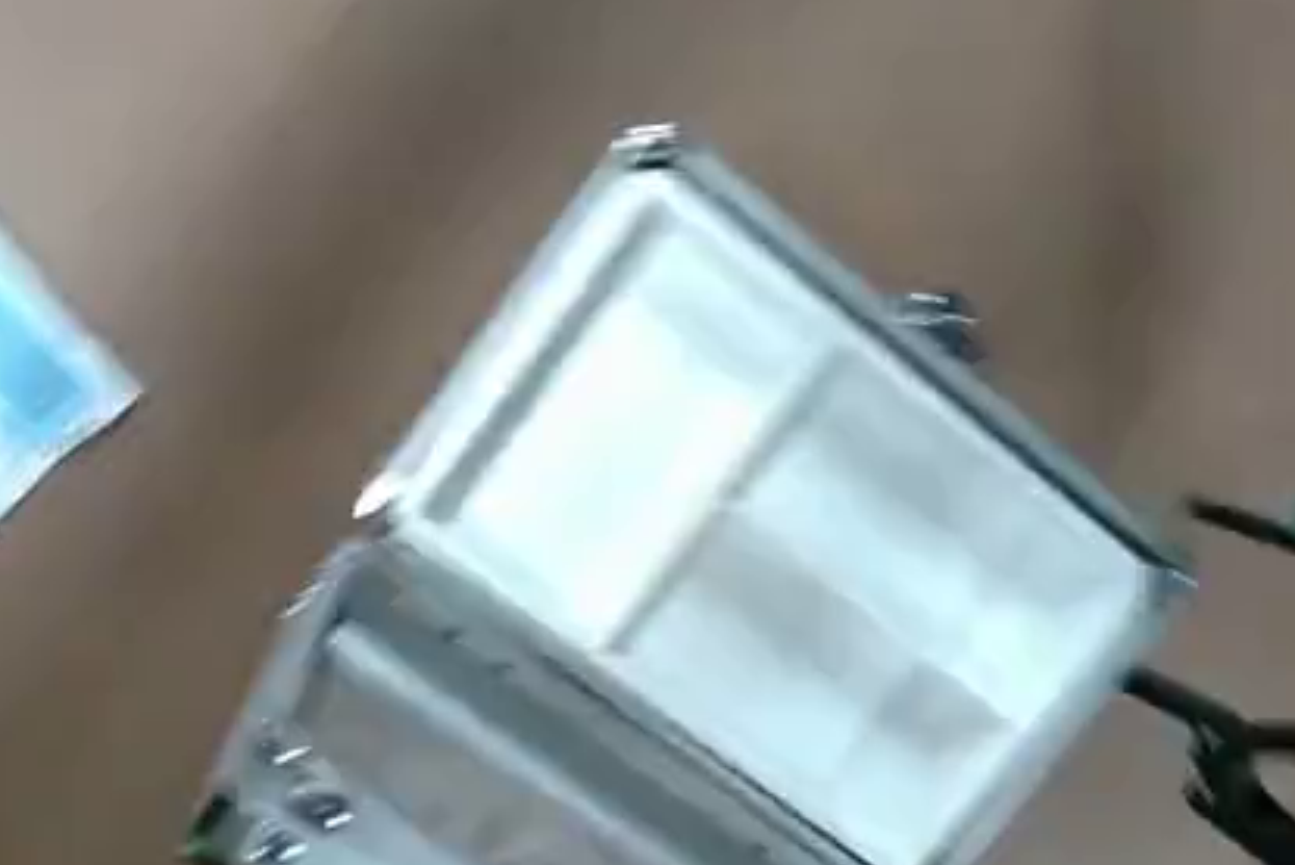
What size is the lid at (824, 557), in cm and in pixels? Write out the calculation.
True span ≈ 25.3 cm
Endpoints: (499, 308), (1064, 741)
Apparent span = √((1064 - 499)² + (741 - 308)²) = 712 px
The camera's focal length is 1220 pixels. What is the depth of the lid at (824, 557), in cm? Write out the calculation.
Distance from the camera = focal length × true span / apparent span = 1220 × 25.3 / 712 = 43.4 cm
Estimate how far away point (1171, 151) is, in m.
0.510
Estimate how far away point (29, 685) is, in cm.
51.5
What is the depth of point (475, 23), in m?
0.480
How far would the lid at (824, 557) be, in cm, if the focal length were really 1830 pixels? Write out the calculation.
Distance from the camera = focal length × true span / apparent span = 1830 × 25.3 / 712 = 65.0 cm
